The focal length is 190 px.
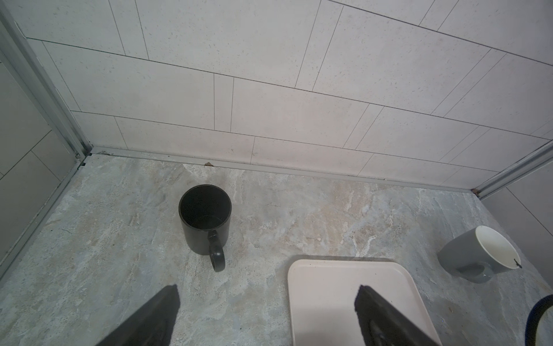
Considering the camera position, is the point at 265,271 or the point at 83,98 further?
the point at 83,98

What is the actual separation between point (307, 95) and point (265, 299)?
37.8cm

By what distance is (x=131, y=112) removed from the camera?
1.357 ft

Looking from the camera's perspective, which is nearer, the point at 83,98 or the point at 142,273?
the point at 142,273

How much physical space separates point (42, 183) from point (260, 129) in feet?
1.502

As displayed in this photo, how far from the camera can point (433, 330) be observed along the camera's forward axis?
13.96 inches

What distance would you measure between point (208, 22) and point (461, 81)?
19.86 inches

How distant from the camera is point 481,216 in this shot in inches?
22.77

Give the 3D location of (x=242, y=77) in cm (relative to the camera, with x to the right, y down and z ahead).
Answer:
(-4.8, -19.2, 37.2)

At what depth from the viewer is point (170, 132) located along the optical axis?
17.93 inches

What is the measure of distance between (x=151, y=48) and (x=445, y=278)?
73.3cm

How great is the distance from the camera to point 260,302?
33.0 cm

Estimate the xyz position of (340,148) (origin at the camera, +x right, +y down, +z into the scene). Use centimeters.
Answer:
(19.8, -8.9, 51.8)

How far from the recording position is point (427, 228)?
50.6cm

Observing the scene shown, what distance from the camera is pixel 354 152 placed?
53.2 cm

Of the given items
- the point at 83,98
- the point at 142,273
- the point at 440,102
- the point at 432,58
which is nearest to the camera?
the point at 142,273

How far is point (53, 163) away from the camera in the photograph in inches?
15.98

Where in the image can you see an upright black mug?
(205, 221)
